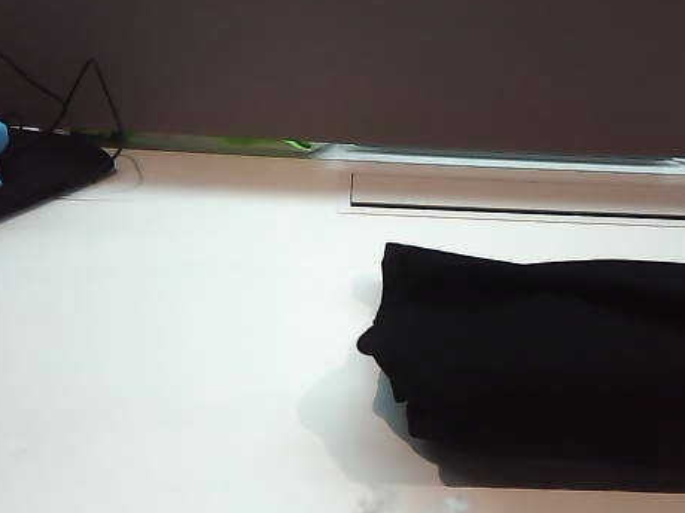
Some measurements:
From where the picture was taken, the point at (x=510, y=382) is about 12.8 inches away.
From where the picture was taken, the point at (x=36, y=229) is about 21.8 inches away.
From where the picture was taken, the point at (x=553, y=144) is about 28.7 inches away.
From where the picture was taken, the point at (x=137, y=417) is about 13.9 inches away.
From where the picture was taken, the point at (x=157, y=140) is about 30.1 inches away.
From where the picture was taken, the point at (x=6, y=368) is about 15.3 inches away.
